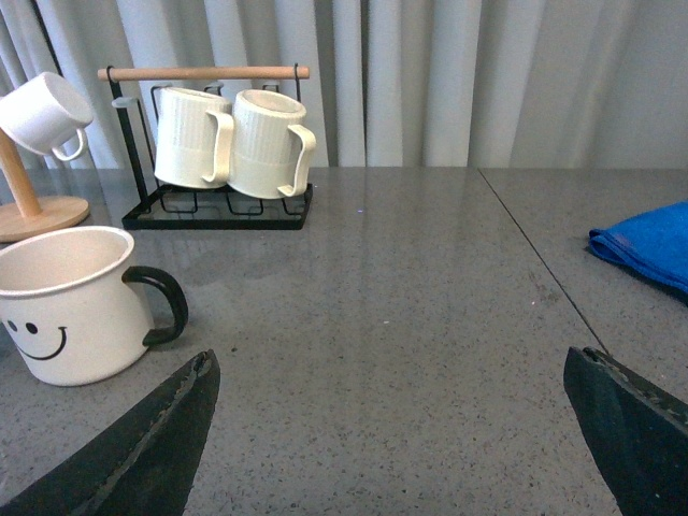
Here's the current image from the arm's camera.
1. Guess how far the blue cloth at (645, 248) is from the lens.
0.433m or so.
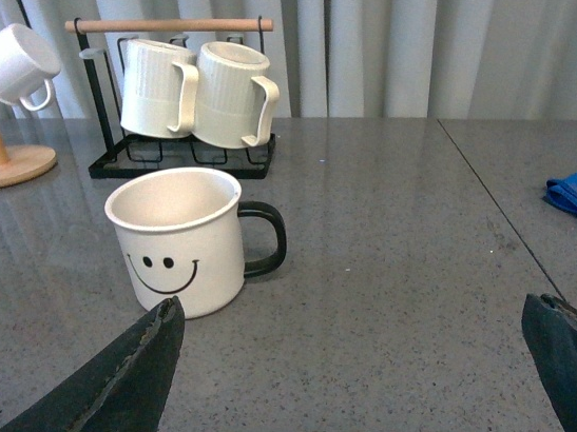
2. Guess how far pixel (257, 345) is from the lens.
0.298m or so.
